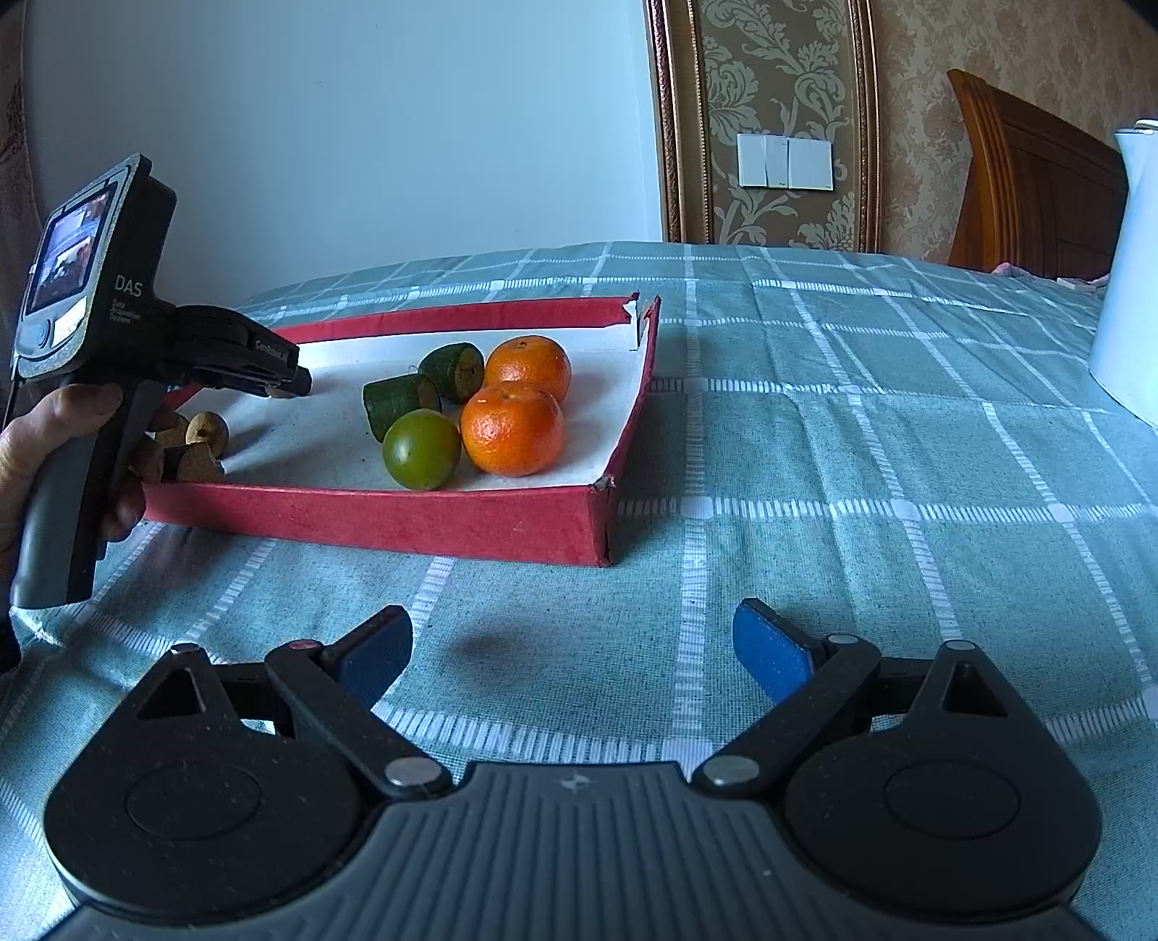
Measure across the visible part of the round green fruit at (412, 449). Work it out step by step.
Real size ≈ 3.4 cm
Edges: (382, 449), (462, 449)
Size in the image = 462 − 382 = 80 px
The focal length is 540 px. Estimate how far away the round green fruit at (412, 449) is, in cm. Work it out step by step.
Distance from the camera = focal length × real size / size in the image = 540 × 3.4 / 80 = 22.9 cm
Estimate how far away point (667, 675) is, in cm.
14.7
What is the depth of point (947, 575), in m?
0.16
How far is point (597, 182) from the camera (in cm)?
79.6
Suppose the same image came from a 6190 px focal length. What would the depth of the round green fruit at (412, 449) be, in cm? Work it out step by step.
Distance from the camera = focal length × real size / size in the image = 6190 × 3.4 / 80 = 263.1 cm
